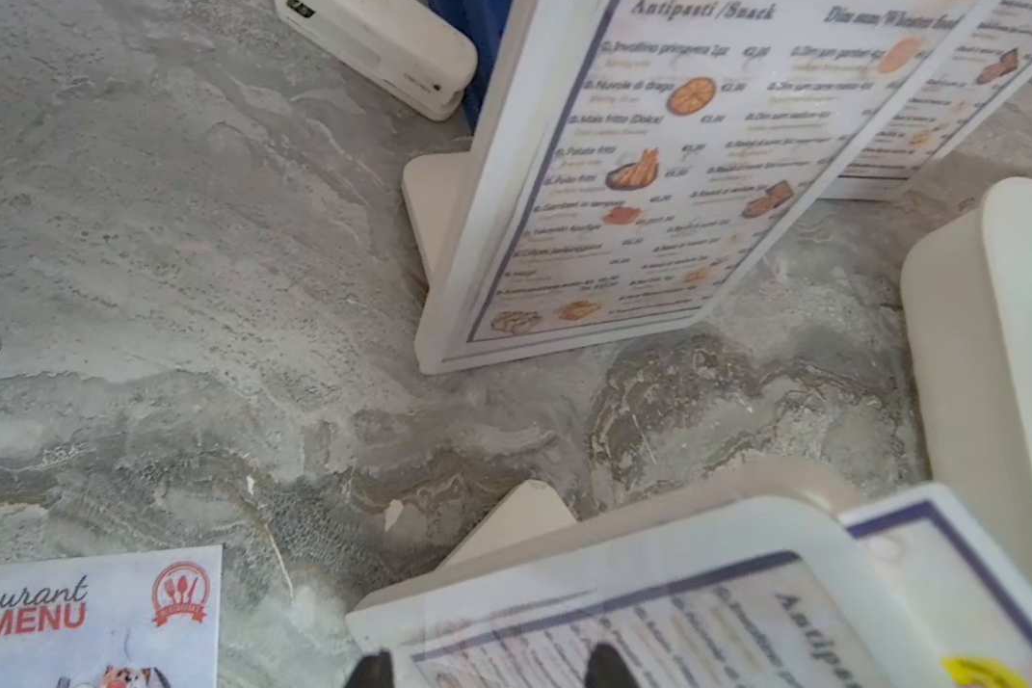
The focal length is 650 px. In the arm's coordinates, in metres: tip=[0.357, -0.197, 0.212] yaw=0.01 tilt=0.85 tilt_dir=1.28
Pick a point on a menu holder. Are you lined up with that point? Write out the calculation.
Menu holder: pixel (590, 547)
Going straight down, the gripper lands at: (340, 593)
Gap right in the image ≈ 0.032 m
Gap up in the image ≈ 0.017 m
Image right, in the arm's axes = (cos(yaw), sin(yaw)) = (cos(0.01), sin(0.01)) = (1.000, 0.010)
Image up, in the arm's axes = (-sin(yaw), cos(yaw)) = (-0.010, 1.000)
Move = gap right * image right + gap up * image up = 0.032 * (1.000, 0.010) + 0.017 * (-0.010, 1.000) = (0.032, 0.017) m
Target = tip + move = (0.357, -0.197) + (0.032, 0.017) = (0.389, -0.180) m
Length of the move = sqrt(0.032^2 + 0.017^2) = 0.036 m
Lined up (within 0.02 m)? 0.036 >= 0.02, so no
